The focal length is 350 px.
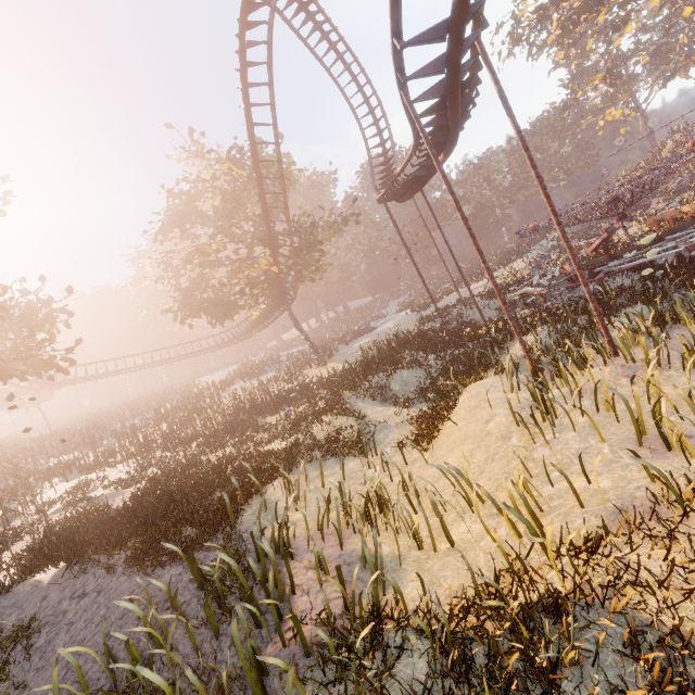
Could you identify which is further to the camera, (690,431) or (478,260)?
(478,260)

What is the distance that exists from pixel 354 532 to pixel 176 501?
707 cm

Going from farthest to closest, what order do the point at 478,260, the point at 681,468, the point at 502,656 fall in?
the point at 478,260, the point at 681,468, the point at 502,656

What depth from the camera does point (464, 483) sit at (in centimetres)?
801

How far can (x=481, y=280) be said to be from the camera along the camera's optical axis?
120 feet

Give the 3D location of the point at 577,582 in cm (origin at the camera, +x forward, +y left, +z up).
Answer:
(448, -296, -303)

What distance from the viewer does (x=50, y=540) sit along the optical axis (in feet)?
37.2

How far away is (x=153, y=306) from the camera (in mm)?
54125

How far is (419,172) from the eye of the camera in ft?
52.6

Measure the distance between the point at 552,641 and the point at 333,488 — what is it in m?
7.00

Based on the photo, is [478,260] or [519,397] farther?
[478,260]

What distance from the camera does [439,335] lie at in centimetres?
2227

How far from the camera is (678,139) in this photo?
40.2 m

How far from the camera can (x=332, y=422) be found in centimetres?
1442

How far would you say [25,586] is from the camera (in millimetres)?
9414

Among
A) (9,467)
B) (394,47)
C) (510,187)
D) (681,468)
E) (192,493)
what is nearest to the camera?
(681,468)

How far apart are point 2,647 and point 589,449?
11.9m

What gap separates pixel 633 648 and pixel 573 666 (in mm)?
633

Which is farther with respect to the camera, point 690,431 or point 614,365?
point 614,365

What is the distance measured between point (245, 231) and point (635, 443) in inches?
1013

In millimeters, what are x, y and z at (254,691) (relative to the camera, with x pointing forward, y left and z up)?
(4121, 1101, -4076)

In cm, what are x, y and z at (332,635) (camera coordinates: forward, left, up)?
(463, 20, -384)

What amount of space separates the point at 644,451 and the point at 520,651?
4070mm
